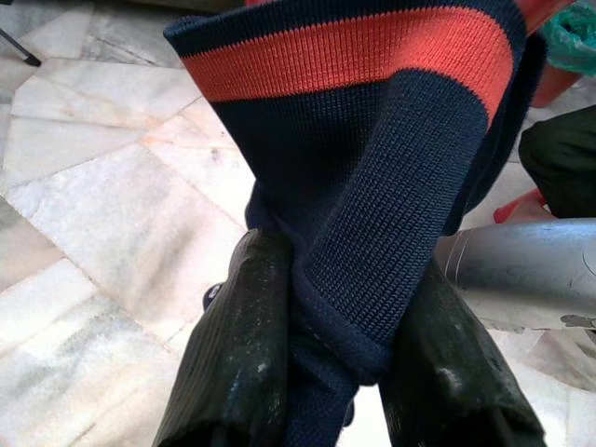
the point at (365,115) depth from viewpoint: 76 millimetres
depth of the point at (339,359): 65 millimetres
viewer distance to the point at (202,158): 956 millimetres
estimated depth of the point at (171,264): 827 millimetres
farther item, the point at (37,59) vs the point at (217,108): the point at (37,59)
